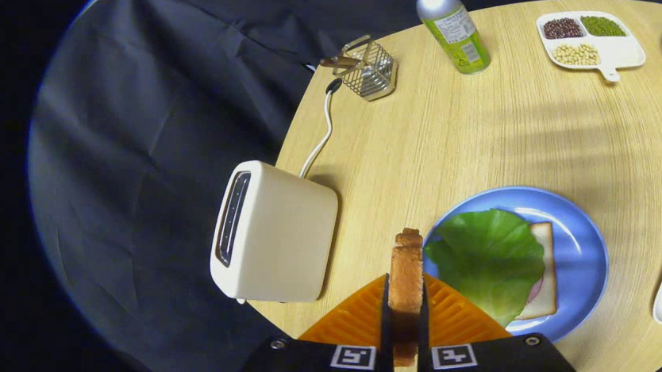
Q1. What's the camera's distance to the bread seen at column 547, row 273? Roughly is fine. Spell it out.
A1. seventeen centimetres

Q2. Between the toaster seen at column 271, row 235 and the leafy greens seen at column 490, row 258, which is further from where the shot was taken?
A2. the toaster

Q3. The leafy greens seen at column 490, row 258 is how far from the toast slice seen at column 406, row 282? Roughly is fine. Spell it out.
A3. sixteen centimetres

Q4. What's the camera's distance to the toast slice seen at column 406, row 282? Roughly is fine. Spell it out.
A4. eleven centimetres

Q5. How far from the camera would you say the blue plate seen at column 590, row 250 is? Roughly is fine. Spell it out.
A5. fourteen centimetres

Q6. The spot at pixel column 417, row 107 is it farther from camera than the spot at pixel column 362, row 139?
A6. no

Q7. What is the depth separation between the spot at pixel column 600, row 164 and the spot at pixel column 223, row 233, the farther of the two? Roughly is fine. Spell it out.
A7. twenty-three centimetres

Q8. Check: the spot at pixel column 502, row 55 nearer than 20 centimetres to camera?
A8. no

